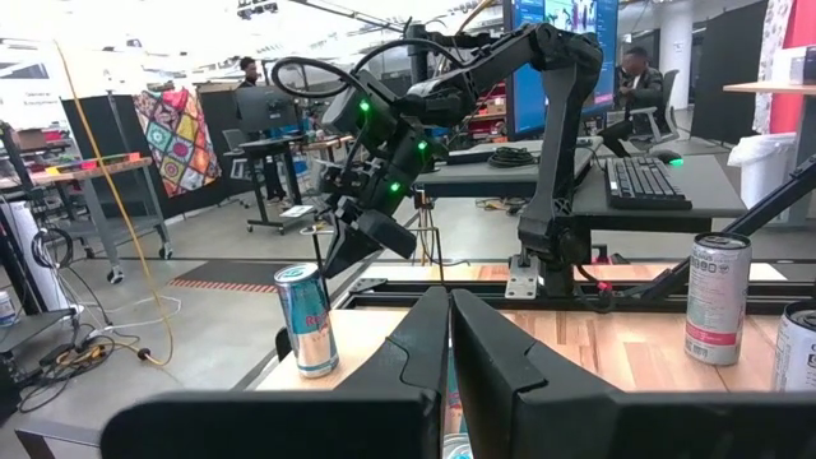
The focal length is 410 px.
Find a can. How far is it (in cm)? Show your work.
Location: (721, 253)
Edge pixels: (709, 362), (724, 233)
Apparent span = √((724 - 709)² + (362 - 233)²) = 130 px
Actual span ≈ 15.9 cm
Distance from the camera = focal length × actual span / apparent span = 410 × 15.9 / 130 = 50.1 cm
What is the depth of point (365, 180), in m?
0.48
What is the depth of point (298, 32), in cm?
519.4
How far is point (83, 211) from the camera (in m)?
4.04
